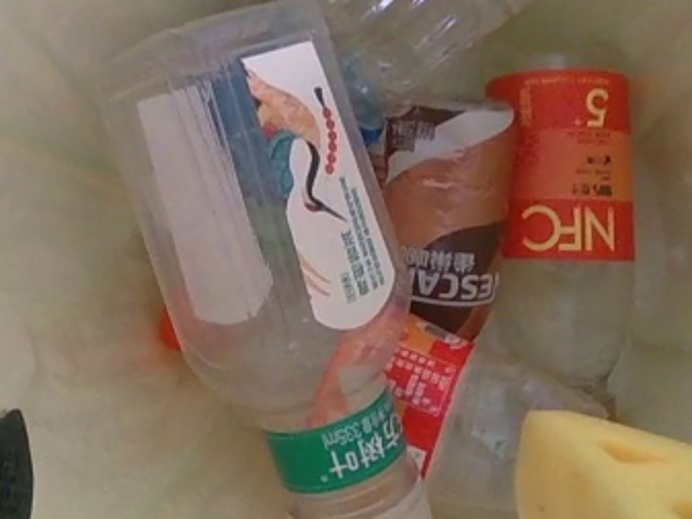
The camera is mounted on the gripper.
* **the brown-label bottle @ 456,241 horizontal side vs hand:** Right
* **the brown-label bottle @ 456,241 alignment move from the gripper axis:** Right by 70 millimetres, down by 90 millimetres
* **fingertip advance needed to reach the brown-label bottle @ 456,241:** 186 millimetres
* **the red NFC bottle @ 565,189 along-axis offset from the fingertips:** 205 millimetres
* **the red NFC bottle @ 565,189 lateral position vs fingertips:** Right by 116 millimetres
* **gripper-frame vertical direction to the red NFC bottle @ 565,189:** Down
